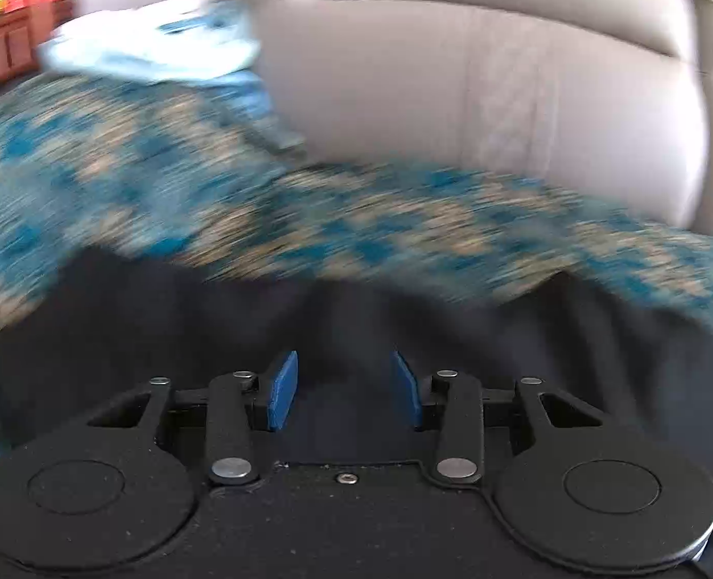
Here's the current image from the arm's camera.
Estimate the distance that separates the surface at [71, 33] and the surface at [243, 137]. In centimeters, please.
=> 32.9 centimeters
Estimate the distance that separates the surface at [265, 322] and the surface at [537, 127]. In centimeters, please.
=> 38.8 centimeters
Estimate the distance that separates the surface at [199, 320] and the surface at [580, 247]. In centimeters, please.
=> 31.8 centimeters
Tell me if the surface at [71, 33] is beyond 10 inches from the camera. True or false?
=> true
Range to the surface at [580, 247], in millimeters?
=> 308 millimeters
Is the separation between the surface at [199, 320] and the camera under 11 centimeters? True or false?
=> false
